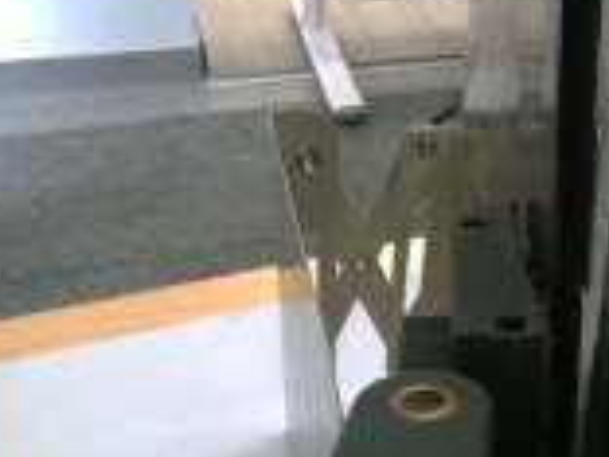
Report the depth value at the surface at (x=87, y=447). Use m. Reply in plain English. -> The camera's distance to the surface at (x=87, y=447) comes out to 0.40 m.
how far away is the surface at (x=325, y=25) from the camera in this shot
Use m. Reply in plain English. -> In this image, the depth of the surface at (x=325, y=25) is roughly 1.97 m.
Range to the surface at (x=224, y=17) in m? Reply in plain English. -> Relative to the camera, the surface at (x=224, y=17) sits at a depth of 2.07 m.
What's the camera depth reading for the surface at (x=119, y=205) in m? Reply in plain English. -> Seen from the camera, the surface at (x=119, y=205) lies at a depth of 1.56 m.
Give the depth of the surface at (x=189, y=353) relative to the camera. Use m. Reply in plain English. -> The surface at (x=189, y=353) sits 0.44 m from the camera.
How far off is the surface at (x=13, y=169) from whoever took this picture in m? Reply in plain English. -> Looking through the camera, the surface at (x=13, y=169) is about 1.64 m away.
